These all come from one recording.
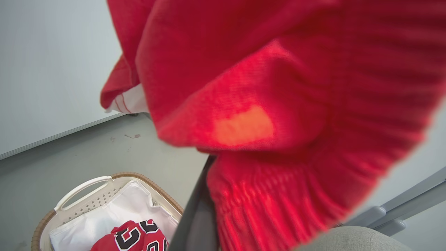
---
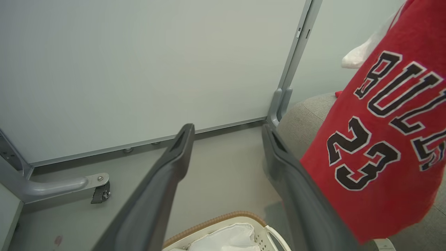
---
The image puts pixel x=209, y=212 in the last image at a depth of 0.541 m.
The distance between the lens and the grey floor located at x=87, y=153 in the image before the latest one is 0.591 m.
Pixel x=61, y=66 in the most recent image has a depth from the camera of 0.400 m.
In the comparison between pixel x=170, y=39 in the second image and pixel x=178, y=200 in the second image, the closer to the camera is pixel x=170, y=39 in the second image.
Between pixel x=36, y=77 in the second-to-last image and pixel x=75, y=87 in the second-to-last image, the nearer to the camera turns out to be pixel x=36, y=77 in the second-to-last image.
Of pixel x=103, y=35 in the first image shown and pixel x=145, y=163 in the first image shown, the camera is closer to pixel x=103, y=35 in the first image shown.
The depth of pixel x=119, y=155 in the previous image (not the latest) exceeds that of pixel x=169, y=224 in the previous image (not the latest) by 0.204 m.
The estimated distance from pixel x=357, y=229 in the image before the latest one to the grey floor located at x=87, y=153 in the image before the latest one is 0.812 m.
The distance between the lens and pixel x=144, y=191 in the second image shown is 0.063 m.
